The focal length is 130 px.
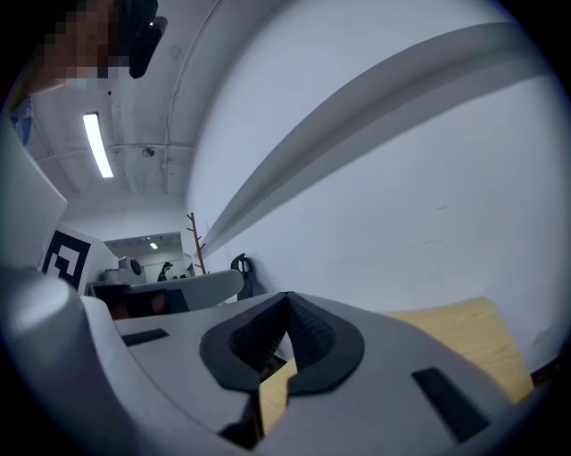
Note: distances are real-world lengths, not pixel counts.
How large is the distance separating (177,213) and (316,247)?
433.3cm

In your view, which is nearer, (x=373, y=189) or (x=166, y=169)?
(x=373, y=189)

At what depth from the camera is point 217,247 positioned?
1.74 m

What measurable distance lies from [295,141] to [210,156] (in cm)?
106.5

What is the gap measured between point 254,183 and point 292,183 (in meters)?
0.23

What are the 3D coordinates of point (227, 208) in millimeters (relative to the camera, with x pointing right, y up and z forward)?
(-451, 136, 960)

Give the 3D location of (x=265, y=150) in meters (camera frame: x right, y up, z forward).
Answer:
(-0.098, 0.348, 0.557)

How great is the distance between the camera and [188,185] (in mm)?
2219

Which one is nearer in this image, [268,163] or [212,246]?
[268,163]

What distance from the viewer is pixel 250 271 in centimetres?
108.9

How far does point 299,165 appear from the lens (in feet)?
2.15

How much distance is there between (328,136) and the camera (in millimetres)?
523

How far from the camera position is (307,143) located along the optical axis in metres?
0.55

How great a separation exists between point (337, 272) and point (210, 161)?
1423 mm

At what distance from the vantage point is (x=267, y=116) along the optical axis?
52.5 centimetres

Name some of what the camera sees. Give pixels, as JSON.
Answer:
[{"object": "table", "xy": [464, 334]}]

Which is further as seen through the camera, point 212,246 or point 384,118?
point 212,246

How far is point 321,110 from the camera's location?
0.38 meters
